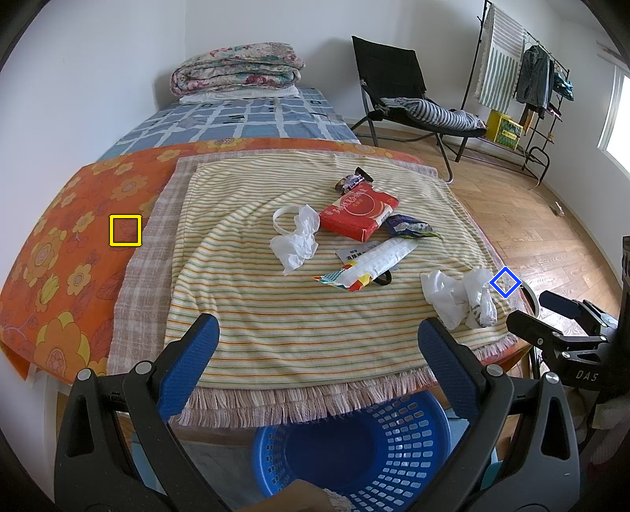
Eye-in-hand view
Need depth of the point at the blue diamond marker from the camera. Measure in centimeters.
34.6 cm
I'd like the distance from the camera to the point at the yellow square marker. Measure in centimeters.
33.5 cm
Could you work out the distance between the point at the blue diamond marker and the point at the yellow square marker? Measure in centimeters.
70.0 cm
